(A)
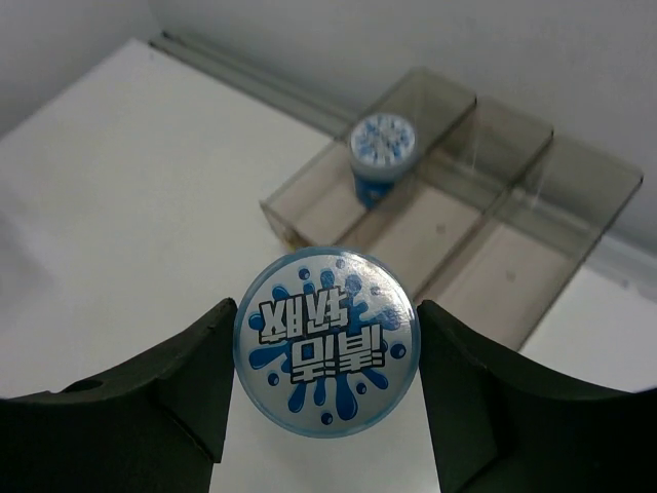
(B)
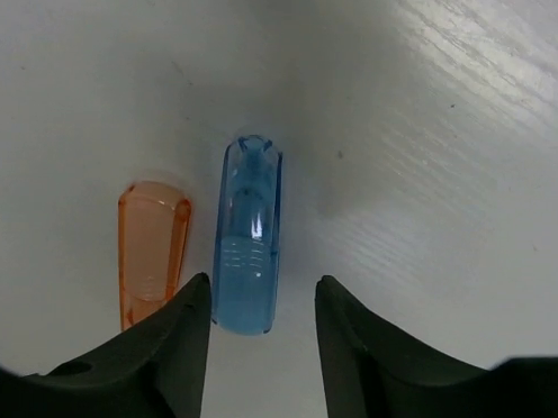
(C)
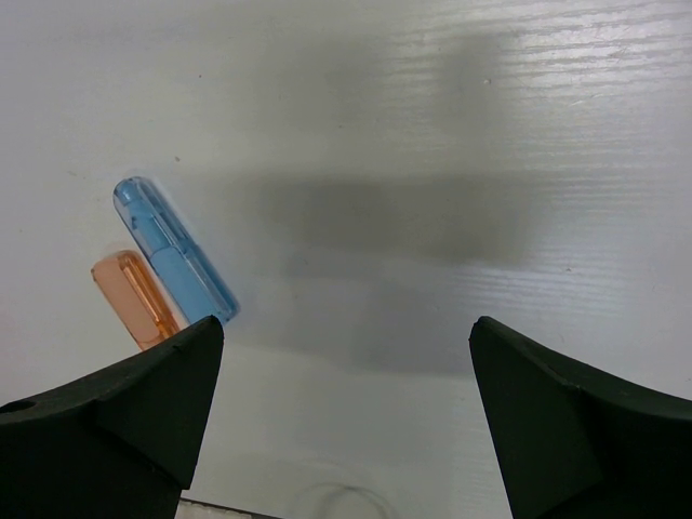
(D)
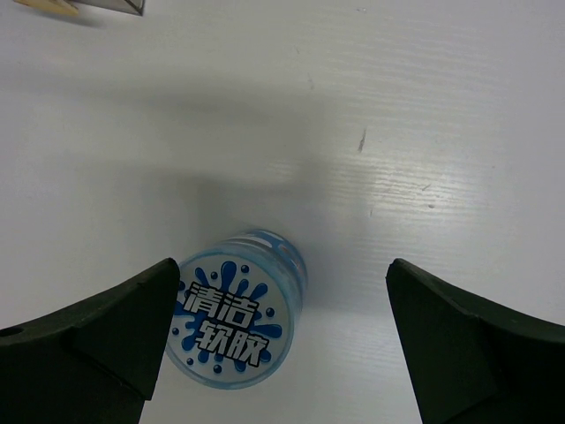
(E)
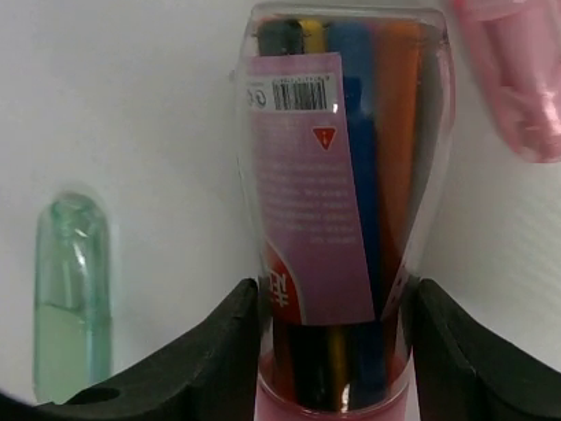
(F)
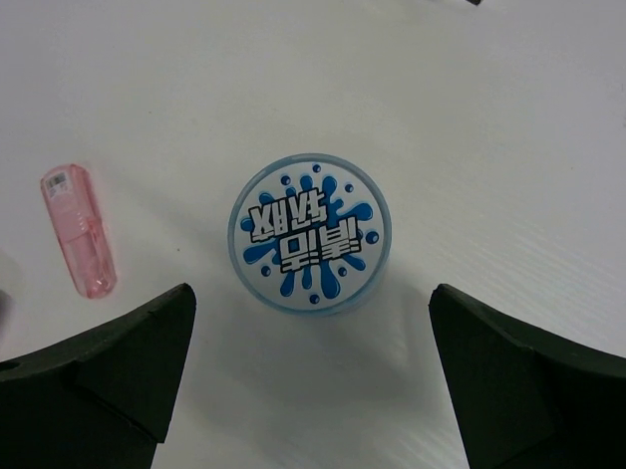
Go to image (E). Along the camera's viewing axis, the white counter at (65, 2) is 16.6 centimeters out.
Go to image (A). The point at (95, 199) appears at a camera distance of 48.1 centimeters.
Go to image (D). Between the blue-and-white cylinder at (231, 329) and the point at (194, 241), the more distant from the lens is the point at (194, 241).
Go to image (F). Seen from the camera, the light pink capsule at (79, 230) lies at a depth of 23.1 centimeters.
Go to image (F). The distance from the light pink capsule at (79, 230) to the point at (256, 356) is 12.9 centimeters.
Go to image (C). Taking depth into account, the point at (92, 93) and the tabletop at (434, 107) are 15.5 centimeters apart.
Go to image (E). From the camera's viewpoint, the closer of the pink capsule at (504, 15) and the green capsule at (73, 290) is the pink capsule.
